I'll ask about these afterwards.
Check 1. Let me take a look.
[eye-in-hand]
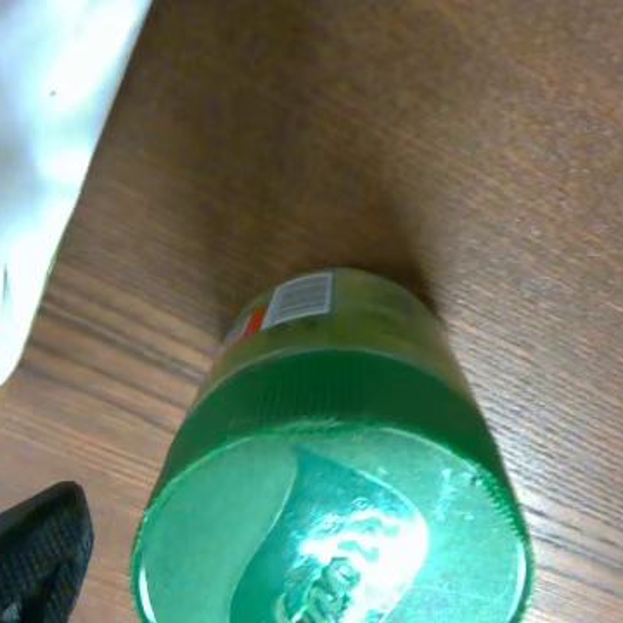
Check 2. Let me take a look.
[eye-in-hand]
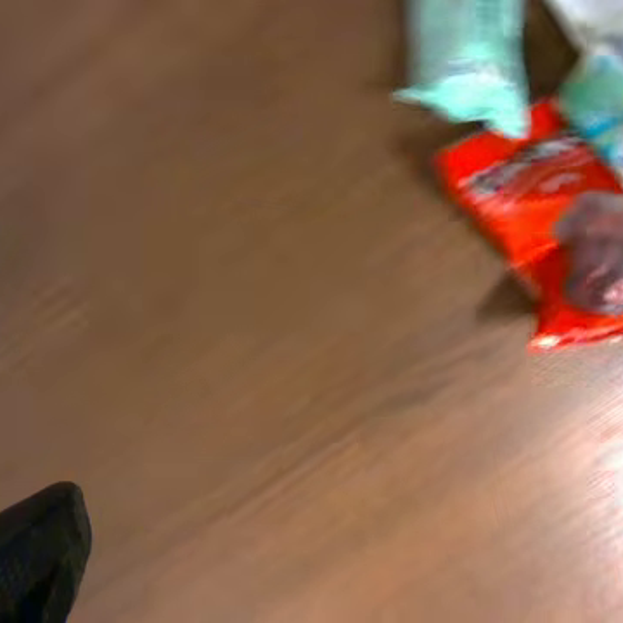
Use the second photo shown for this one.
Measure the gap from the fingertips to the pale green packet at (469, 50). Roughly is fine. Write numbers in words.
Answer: Thirty centimetres
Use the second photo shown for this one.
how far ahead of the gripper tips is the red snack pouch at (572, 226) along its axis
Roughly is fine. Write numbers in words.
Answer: Twenty-six centimetres
